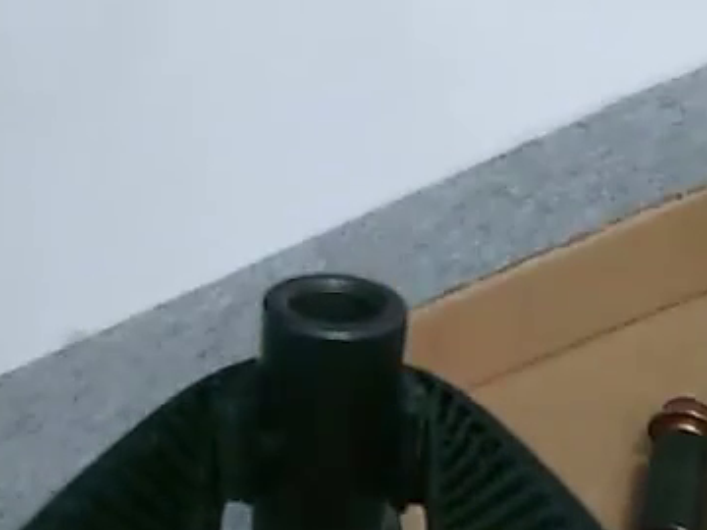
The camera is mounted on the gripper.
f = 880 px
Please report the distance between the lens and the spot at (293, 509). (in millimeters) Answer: 118 millimeters
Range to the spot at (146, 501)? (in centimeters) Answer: 9.7 centimeters
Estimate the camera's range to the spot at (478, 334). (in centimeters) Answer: 31.7 centimeters
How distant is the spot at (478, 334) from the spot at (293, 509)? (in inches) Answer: 8.1 inches
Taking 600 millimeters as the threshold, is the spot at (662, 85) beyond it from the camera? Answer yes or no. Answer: no
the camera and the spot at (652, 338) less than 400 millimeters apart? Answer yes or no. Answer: yes
